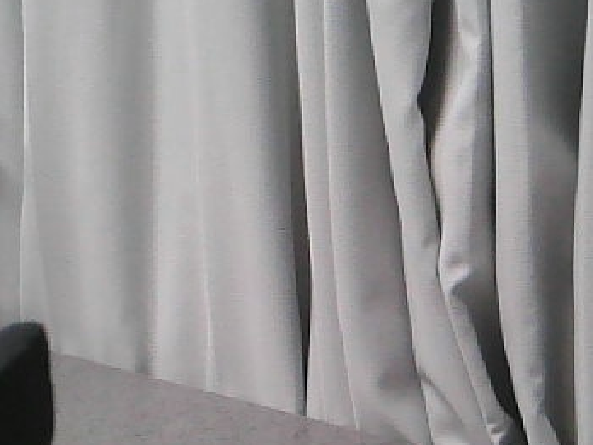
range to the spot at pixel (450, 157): 55.0 centimetres
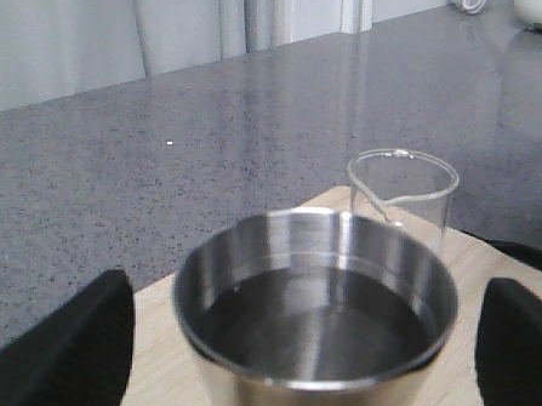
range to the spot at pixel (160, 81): 64.4 centimetres
